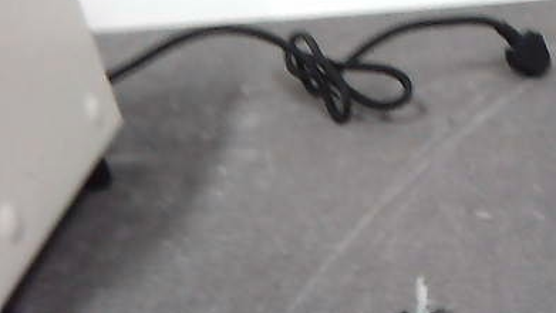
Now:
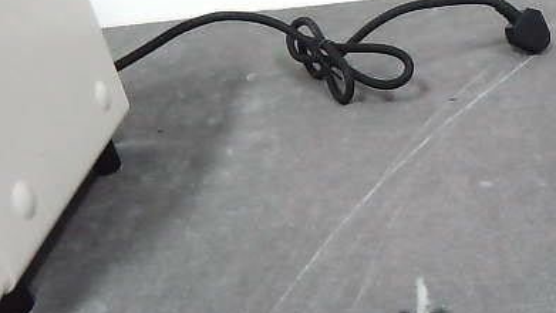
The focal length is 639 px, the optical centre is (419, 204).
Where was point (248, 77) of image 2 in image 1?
[243, 92]
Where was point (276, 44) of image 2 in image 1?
[273, 58]
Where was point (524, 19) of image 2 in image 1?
[524, 42]
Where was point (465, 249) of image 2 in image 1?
[461, 285]
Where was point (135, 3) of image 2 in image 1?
[131, 9]
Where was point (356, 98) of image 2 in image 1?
[353, 118]
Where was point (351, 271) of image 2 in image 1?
[345, 304]
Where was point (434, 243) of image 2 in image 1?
[430, 277]
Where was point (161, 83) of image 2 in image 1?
[155, 94]
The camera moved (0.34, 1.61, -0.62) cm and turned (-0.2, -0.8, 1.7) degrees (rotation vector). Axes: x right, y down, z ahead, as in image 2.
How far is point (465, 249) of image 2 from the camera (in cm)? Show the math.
Same point in image 1: (461, 285)
Lens distortion: small
Corrected for the turn = (461, 285) rotated by (0.2, 0.8, -1.7) degrees = (472, 281)
Parallax in y = 281 − 249 = 32 px
Pixels from centre = 281 − 204 = 77 px
Depth = (focal length × move down − pixels from centre × move ahead) / parallax = (639 × 1.61 − 77 × (-0.62)) / 32 = (1028.79 − (-47.74)) / 32 = 1076.53 / 32 = 33.6 cm
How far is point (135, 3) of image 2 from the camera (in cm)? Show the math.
Same point in image 1: (131, 9)
Lens distortion: small
Corrected for the turn = (131, 9) rotated by (0.2, 0.8, -1.7) degrees = (136, 16)
Parallax in y = 16 − 3 = 13 px
Pixels from centre = 16 − 204 = -188 px
Depth = (focal length × move down − pixels from centre × move ahead) / parallax = (639 × 1.61 − (-188) × (-0.62)) / 13 = (1028.79 − 116.56) / 13 = 912.23 / 13 = 70.2 cm
